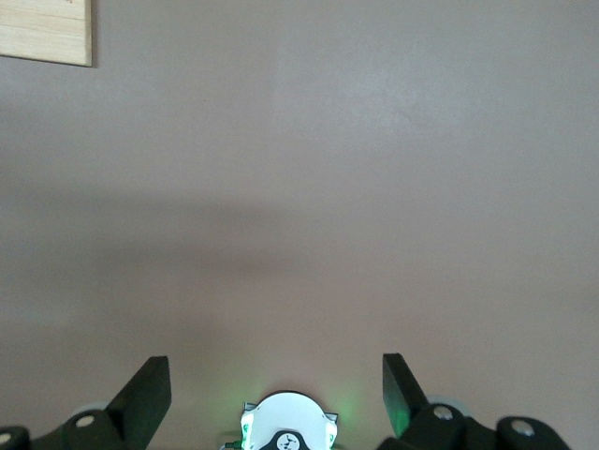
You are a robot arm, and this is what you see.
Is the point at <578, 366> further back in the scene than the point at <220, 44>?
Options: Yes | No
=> Yes
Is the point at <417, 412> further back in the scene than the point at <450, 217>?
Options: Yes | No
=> No
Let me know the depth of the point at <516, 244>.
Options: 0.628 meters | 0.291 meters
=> 0.628 meters
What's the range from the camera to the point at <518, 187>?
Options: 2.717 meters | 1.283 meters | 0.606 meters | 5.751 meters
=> 0.606 meters
